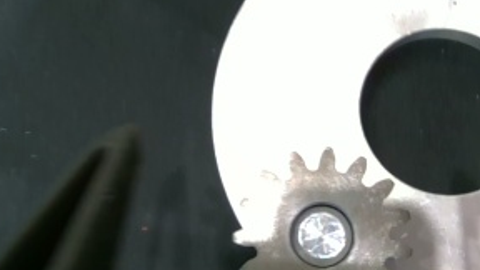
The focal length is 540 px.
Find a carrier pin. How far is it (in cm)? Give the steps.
Location: (317, 234)
Opposite edges: (322, 205), (322, 267)
Span in the image = 267 - 205 = 62 px
Actual span: about 1.6 cm
Depth = focal length * actual span / span in the image = 540 * 1.6 / 62 = 13.9 cm
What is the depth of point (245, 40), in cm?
16.4
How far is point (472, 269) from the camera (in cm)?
15.4
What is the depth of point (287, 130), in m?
0.160
